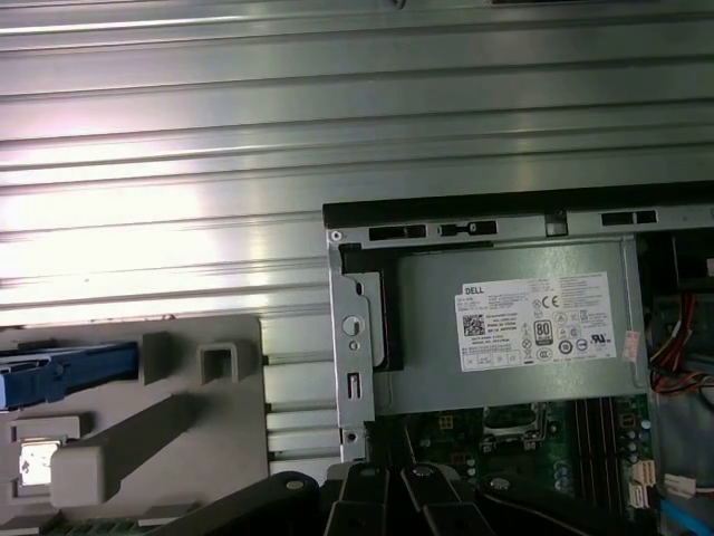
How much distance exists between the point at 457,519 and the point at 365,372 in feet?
0.368

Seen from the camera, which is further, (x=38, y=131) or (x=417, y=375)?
(x=38, y=131)

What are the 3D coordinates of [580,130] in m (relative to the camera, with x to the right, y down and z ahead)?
(0.197, -0.127, 0.386)

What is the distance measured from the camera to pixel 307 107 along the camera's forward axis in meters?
0.383

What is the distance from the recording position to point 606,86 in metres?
0.389

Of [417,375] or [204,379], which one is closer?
[417,375]

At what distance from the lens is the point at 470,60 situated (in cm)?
38.8

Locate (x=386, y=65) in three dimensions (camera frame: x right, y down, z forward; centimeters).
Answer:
(2.6, -18.3, 38.6)

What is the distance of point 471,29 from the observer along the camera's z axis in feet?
1.277

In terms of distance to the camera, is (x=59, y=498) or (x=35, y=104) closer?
(x=59, y=498)

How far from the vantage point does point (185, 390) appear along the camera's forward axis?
0.361m

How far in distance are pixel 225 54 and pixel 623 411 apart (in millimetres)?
449

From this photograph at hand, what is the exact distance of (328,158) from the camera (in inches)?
14.98

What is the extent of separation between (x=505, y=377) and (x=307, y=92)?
293mm

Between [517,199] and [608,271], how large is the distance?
6.1cm

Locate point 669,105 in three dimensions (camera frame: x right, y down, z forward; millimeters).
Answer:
(279, -150, 389)

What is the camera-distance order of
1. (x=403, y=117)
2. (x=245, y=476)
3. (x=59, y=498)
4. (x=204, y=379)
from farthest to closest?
1. (x=403, y=117)
2. (x=245, y=476)
3. (x=204, y=379)
4. (x=59, y=498)

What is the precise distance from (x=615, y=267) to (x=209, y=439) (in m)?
0.319

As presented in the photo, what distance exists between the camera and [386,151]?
382 millimetres

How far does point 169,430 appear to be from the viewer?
324mm

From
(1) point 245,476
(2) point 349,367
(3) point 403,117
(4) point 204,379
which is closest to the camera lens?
(2) point 349,367

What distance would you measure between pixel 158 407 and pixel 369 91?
1.006ft

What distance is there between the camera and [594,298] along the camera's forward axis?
8.54 inches
